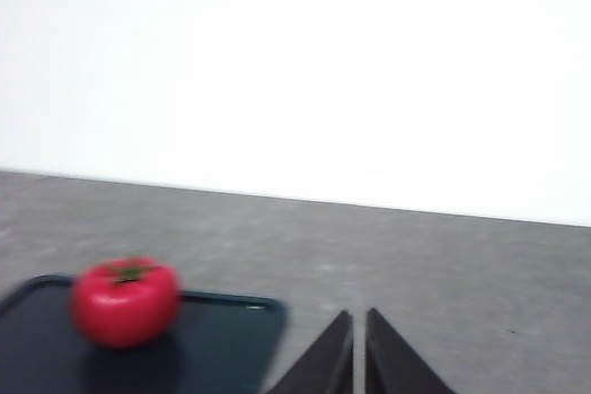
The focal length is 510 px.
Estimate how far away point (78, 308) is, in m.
0.406
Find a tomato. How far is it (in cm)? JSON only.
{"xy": [125, 299], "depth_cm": 40.7}
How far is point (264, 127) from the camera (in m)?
0.735
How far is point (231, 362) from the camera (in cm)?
42.8
